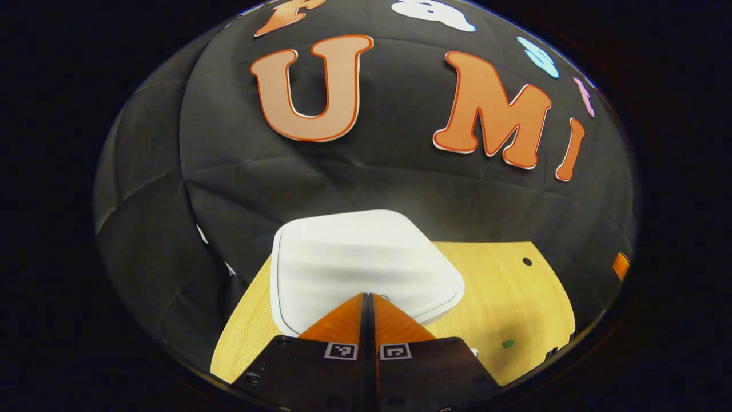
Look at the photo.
(1) At what distance from the camera does the point at (275, 178) appear, in inches?
Solution: 19.6 in.
(2) Which object has the greater depth, the point at (355, 155) or the point at (381, 80)?
Solution: The point at (355, 155).
(3) Which of the point at (430, 151) and the point at (448, 206) is the camera farther from?
Solution: The point at (448, 206).
